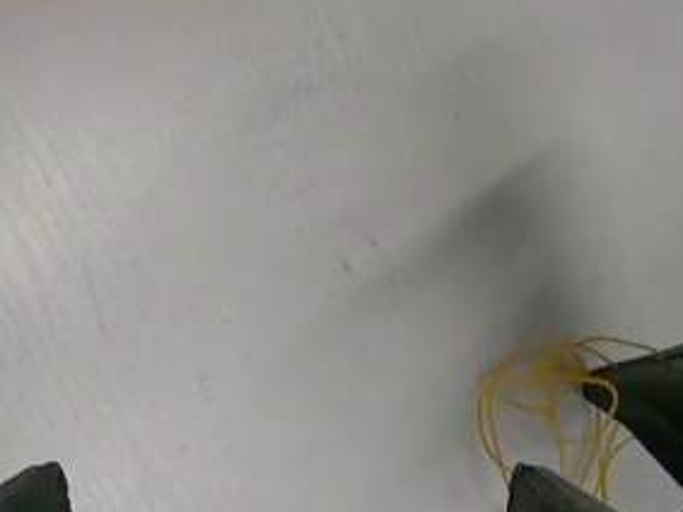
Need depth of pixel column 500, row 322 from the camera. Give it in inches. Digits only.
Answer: 17.1
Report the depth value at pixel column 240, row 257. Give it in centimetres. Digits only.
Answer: 35.3
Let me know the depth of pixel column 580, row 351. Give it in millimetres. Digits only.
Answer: 468
